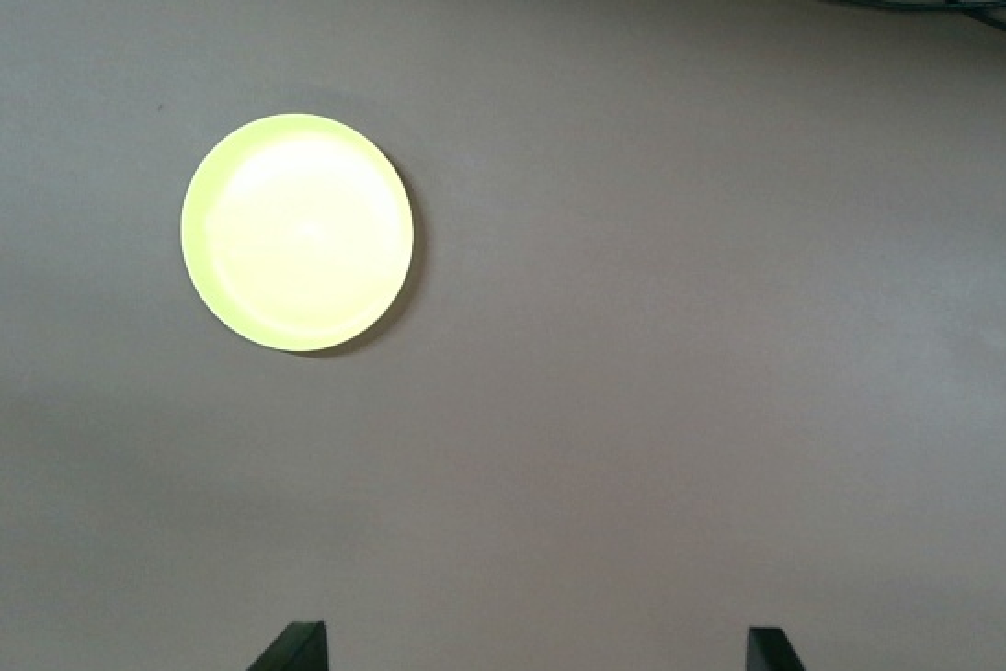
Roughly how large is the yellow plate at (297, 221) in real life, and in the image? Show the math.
Actual span ≈ 18.6 cm
Edges: (297, 114), (297, 350)
Apparent span = 350 − 114 = 236 px
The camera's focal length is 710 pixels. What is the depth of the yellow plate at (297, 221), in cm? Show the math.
Depth = focal length × actual span ÷ apparent span = 710 × 18.6 ÷ 236 = 56.0 cm
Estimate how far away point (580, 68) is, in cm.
56.3
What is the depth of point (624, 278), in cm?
57.0
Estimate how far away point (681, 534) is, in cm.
57.9
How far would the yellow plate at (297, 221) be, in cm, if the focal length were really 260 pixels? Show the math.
Depth = focal length × actual span ÷ apparent span = 260 × 18.6 ÷ 236 = 20.5 cm
